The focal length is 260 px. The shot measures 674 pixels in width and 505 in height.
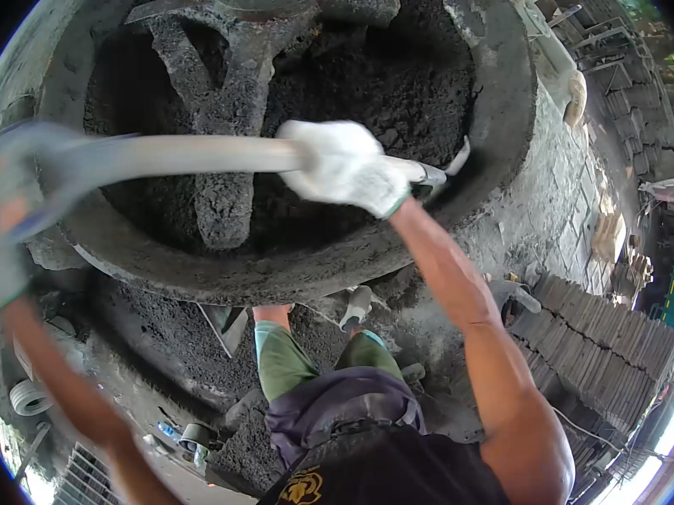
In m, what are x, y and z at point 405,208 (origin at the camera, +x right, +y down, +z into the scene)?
(0.080, -0.052, 0.295)

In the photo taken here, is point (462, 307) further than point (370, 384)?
No

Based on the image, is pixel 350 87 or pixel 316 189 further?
pixel 350 87

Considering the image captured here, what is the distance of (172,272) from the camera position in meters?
0.47

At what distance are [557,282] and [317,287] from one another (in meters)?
2.04

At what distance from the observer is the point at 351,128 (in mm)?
280

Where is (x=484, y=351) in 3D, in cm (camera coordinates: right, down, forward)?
(16.1, 10.8, 23.6)

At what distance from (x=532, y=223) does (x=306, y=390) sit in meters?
2.03

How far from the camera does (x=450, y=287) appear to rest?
301mm

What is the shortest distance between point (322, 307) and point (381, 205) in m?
1.02

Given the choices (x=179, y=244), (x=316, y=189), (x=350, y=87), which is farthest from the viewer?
(x=350, y=87)

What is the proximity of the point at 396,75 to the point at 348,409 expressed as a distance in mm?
912

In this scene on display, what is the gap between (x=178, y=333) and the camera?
1191 millimetres

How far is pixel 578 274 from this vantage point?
1.92m

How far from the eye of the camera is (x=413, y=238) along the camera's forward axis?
29.6cm

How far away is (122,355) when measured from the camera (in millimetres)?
1325

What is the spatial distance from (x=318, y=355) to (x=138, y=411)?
1.65 metres

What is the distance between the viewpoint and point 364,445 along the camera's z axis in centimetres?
26.9

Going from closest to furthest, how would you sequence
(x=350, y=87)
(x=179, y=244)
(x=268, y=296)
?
(x=268, y=296) → (x=179, y=244) → (x=350, y=87)

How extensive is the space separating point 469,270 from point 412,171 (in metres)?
0.20

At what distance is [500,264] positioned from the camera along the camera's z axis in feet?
5.19

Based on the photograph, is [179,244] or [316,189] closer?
[316,189]

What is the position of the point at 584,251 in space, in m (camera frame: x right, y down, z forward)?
(2.736, -0.023, 1.878)
